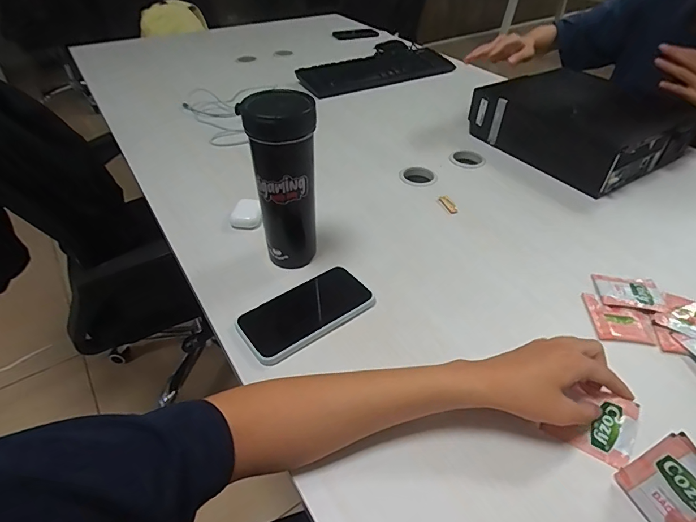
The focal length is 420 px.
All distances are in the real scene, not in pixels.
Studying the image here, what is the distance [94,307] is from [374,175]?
22.31 inches

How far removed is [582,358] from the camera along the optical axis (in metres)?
0.395

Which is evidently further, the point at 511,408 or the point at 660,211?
the point at 660,211

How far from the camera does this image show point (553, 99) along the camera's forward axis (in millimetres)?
764

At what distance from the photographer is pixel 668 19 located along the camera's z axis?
34.82 inches

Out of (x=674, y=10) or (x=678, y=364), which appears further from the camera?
(x=674, y=10)

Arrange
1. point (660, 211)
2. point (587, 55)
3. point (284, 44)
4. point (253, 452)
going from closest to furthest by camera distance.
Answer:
1. point (253, 452)
2. point (660, 211)
3. point (587, 55)
4. point (284, 44)

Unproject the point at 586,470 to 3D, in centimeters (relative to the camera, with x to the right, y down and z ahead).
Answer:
(21.9, 19.3, 38.8)

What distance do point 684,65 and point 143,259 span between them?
99.2 cm

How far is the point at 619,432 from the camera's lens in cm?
40.1

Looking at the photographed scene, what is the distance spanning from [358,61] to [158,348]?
1.042 m

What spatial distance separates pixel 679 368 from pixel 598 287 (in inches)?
5.04

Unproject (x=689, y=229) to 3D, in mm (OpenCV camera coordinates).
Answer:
(527, -49, 653)

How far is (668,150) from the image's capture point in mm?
767

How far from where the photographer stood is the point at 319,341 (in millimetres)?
492

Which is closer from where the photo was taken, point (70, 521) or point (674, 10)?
point (70, 521)

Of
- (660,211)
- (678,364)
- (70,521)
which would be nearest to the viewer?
(70,521)

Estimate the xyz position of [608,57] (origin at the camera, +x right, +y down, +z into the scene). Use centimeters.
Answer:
(59.6, -46.6, 97.0)

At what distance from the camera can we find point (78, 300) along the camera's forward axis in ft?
2.463

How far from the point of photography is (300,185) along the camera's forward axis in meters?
0.499

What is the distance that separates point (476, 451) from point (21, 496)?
1.145ft

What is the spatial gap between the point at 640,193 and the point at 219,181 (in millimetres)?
807

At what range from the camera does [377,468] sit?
0.384 metres
